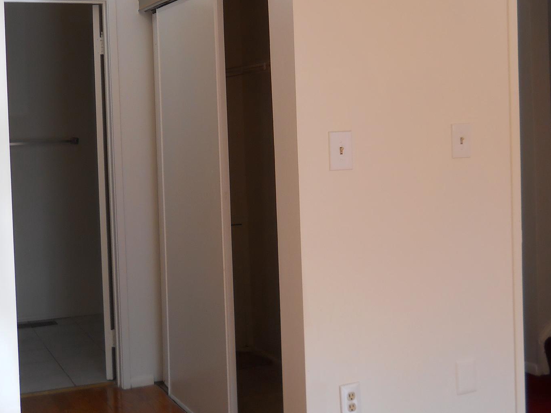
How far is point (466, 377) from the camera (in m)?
3.25
